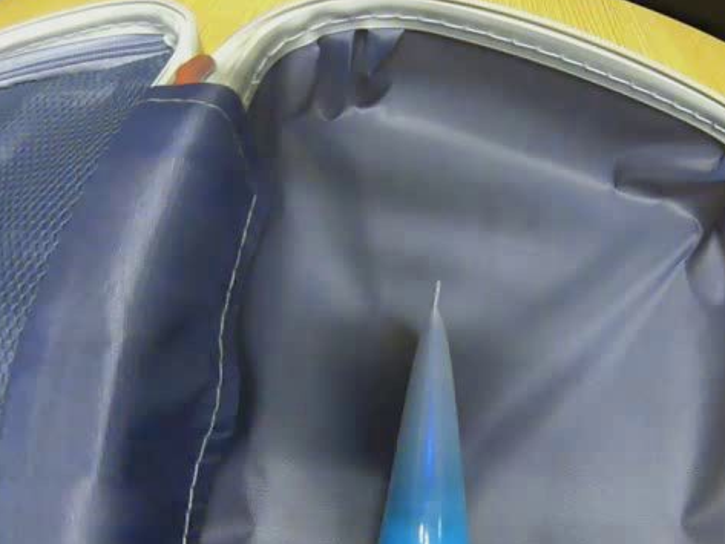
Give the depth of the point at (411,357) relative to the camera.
5.9 inches.
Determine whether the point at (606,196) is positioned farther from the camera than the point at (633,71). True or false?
True.
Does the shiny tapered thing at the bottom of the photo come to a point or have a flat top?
It comes to a point
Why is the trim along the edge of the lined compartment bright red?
It isn't red; the trim is whitish
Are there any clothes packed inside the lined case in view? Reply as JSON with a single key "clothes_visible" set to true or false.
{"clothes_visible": false}
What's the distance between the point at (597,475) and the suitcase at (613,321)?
2.5 inches.
